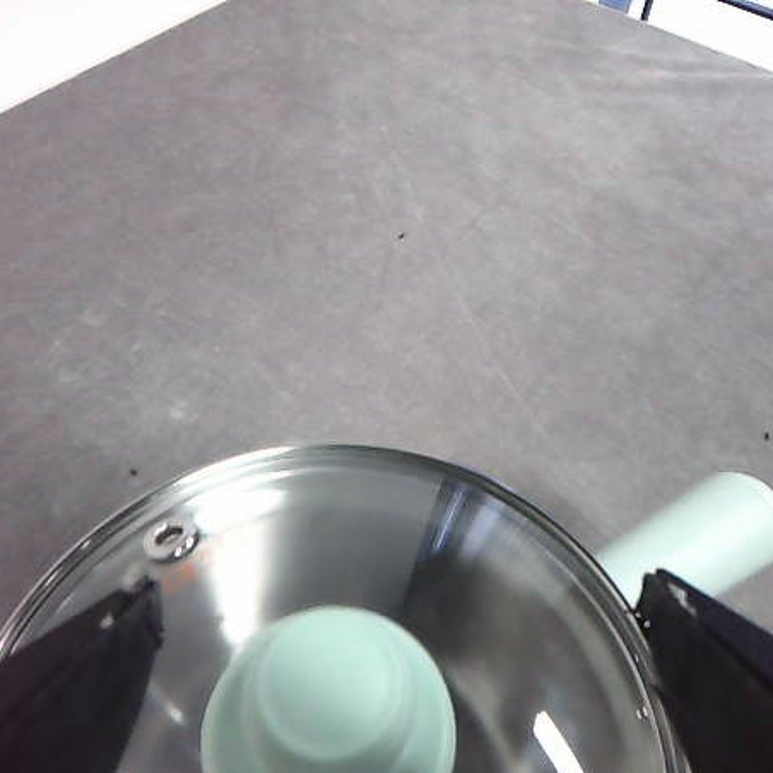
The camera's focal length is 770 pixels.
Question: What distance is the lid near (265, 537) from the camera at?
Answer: The lid near (265, 537) has a depth from the camera of 19.8 cm.

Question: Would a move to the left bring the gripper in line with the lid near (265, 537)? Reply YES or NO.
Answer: YES.

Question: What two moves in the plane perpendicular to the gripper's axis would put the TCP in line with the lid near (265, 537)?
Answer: The sideways and vertical offset from the gripper's axis to the lid near (265, 537) is 3.6 cm to the left and 2.9 cm down.

